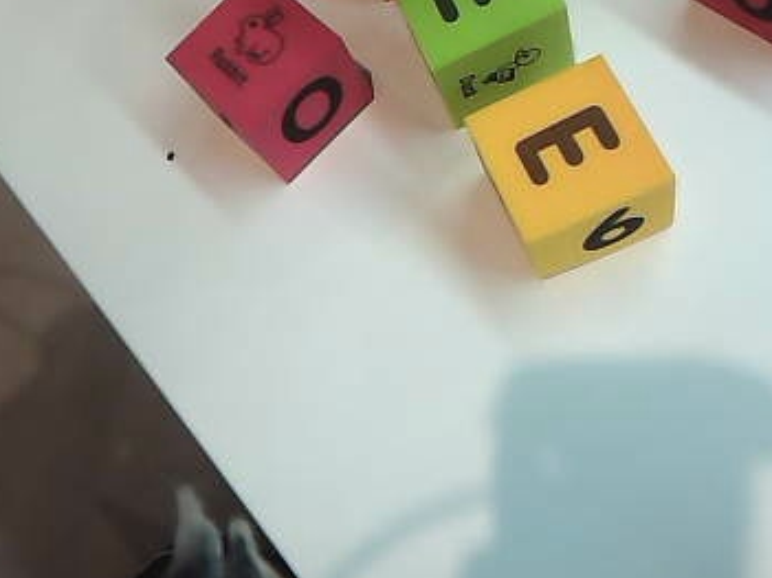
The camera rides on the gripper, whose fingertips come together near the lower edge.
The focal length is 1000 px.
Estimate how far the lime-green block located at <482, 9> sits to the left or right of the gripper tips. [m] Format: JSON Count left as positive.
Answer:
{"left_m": -0.062}
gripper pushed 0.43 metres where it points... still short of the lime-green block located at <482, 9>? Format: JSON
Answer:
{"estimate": false}
